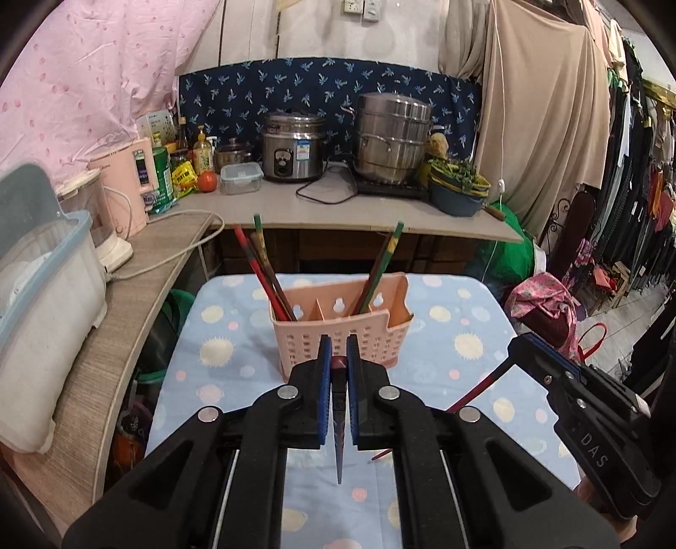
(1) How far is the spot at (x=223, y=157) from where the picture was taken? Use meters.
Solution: The camera sees the spot at (x=223, y=157) at a depth of 0.948 m.
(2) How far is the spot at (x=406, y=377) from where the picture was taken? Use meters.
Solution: The camera sees the spot at (x=406, y=377) at a depth of 0.385 m.
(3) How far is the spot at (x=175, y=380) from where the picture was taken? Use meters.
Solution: The camera sees the spot at (x=175, y=380) at a depth of 0.339 m.
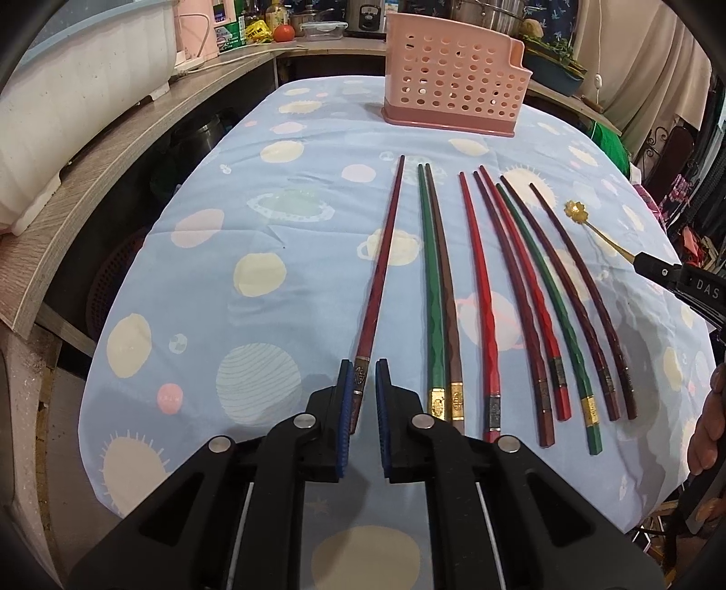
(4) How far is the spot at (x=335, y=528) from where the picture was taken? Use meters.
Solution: The camera sees the spot at (x=335, y=528) at a depth of 0.097 m.
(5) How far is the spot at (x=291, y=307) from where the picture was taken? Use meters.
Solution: The camera sees the spot at (x=291, y=307) at a depth of 0.159 m.
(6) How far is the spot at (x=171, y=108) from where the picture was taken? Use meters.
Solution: The camera sees the spot at (x=171, y=108) at a depth of 0.210 m.
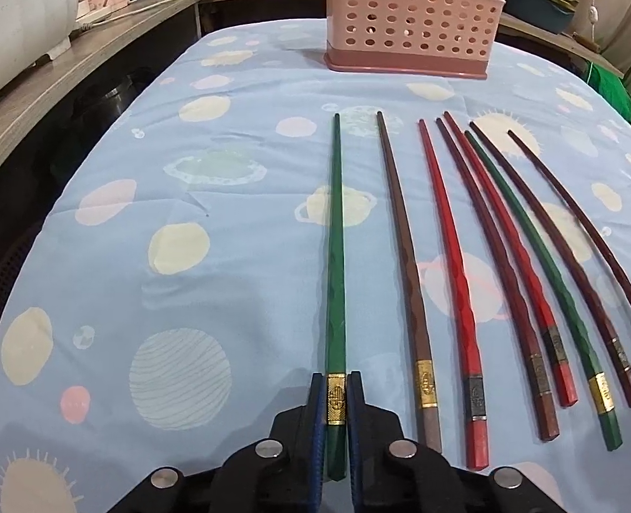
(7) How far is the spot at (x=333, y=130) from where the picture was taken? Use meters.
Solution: The camera sees the spot at (x=333, y=130) at a depth of 0.237 m.
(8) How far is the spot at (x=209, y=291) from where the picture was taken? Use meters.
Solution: The camera sees the spot at (x=209, y=291) at a depth of 0.156 m.
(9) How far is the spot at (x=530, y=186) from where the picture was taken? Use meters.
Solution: The camera sees the spot at (x=530, y=186) at a depth of 0.207 m.
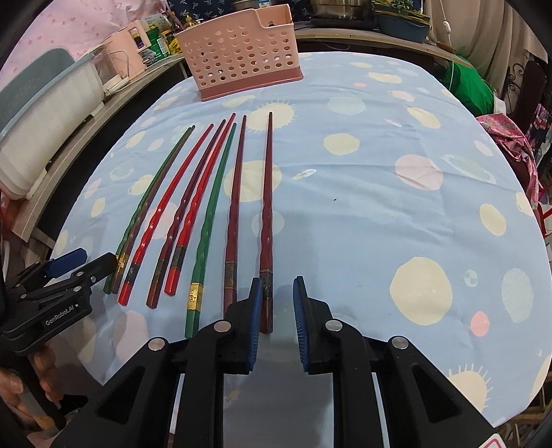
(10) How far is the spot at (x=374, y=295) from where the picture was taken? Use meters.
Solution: The camera sees the spot at (x=374, y=295) at a depth of 0.119 m.
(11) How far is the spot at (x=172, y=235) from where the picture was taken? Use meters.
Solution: The camera sees the spot at (x=172, y=235) at a depth of 0.171 m.
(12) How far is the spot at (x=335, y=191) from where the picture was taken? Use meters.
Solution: The camera sees the spot at (x=335, y=191) at a depth of 0.166 m.
